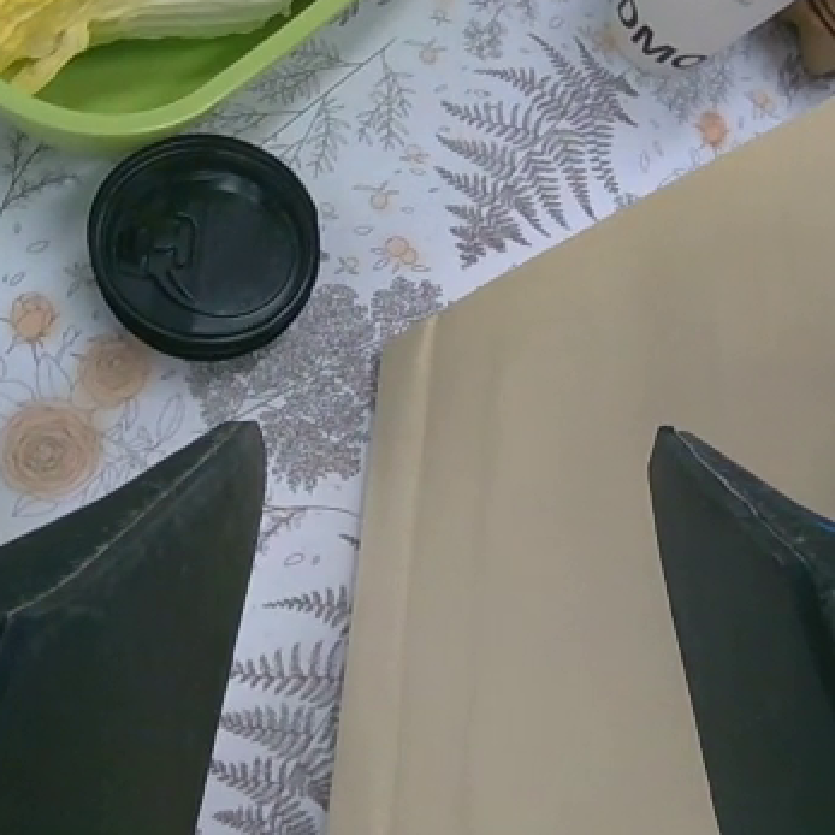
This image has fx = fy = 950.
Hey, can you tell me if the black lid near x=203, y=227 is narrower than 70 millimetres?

no

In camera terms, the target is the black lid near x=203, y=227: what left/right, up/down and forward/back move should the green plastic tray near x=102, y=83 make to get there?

right: 52 millimetres; down: 67 millimetres; back: 23 millimetres

